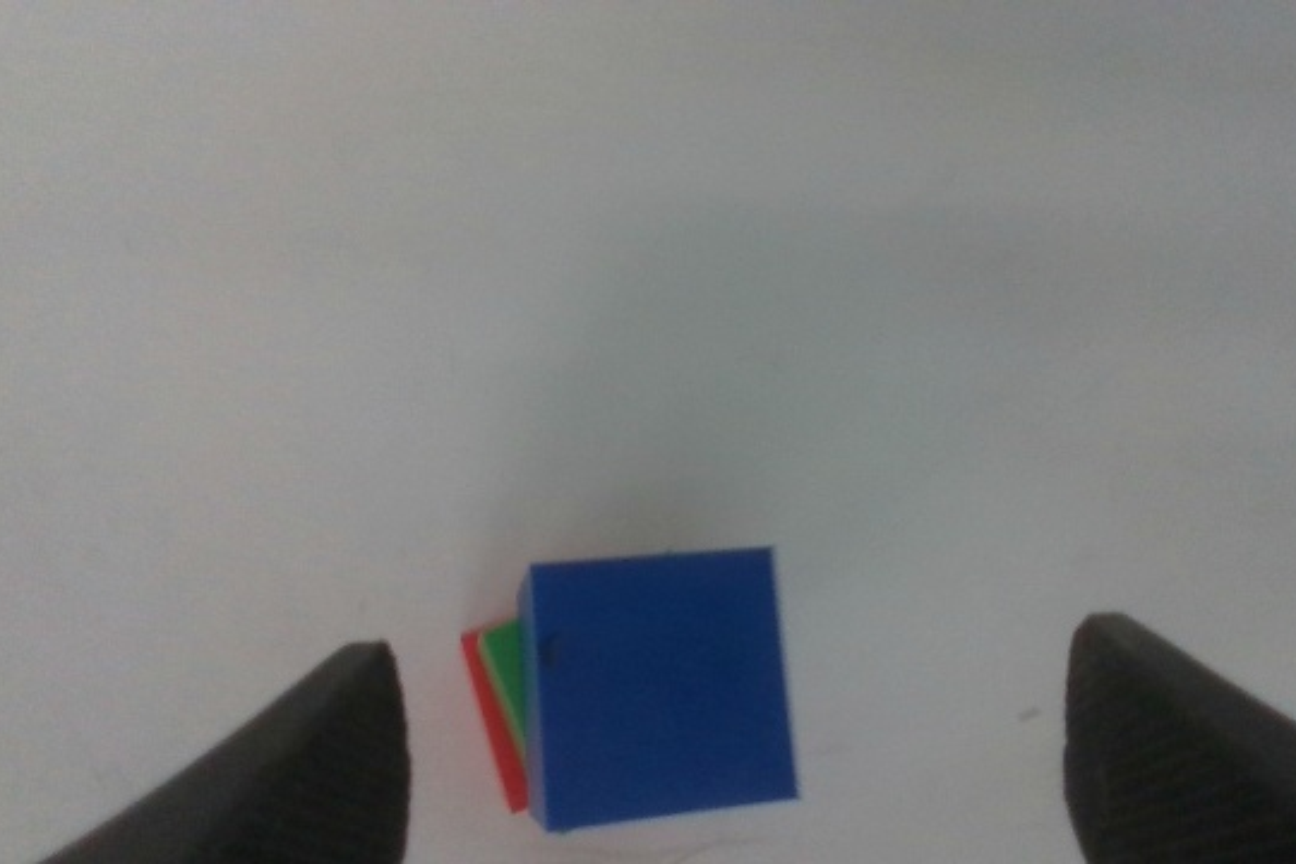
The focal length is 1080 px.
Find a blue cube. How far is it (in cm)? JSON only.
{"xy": [663, 685], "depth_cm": 21.9}
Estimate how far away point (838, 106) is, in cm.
44.1
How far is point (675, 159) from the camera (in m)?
0.420
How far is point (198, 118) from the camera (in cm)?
38.5
